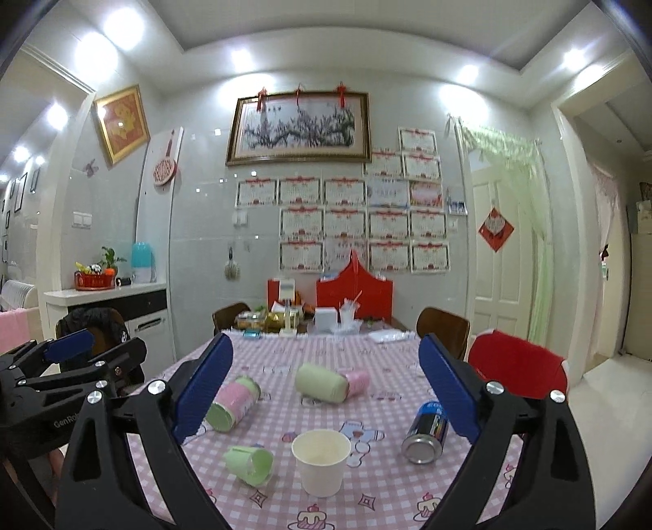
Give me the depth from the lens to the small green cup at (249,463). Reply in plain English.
The small green cup at (249,463) sits about 24.0 cm away.
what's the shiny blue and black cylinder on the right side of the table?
a drink can
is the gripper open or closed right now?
The gripper is open.
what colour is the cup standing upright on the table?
It's white.
